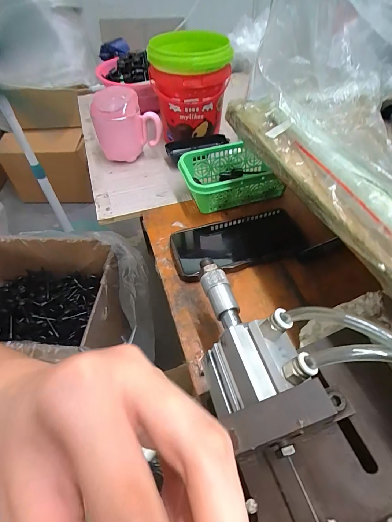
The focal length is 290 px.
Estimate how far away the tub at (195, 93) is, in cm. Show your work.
Endpoints: (188, 30), (188, 139)
Real size ≈ 19.1 cm
Size in the image = 139 - 30 = 109 px
Depth = focal length × real size / size in the image = 290 × 19.1 / 109 = 50.8 cm
